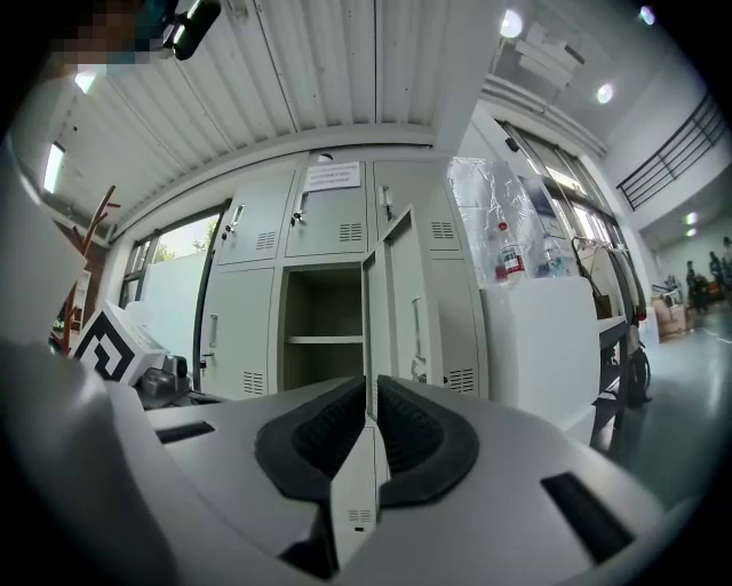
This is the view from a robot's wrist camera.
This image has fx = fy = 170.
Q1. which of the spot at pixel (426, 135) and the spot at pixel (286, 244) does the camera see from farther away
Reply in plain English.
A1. Between the spot at pixel (426, 135) and the spot at pixel (286, 244), the more distant from the lens is the spot at pixel (426, 135).

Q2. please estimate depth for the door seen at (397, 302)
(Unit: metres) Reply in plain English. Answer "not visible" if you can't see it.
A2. The depth of the door seen at (397, 302) is 0.318 metres.

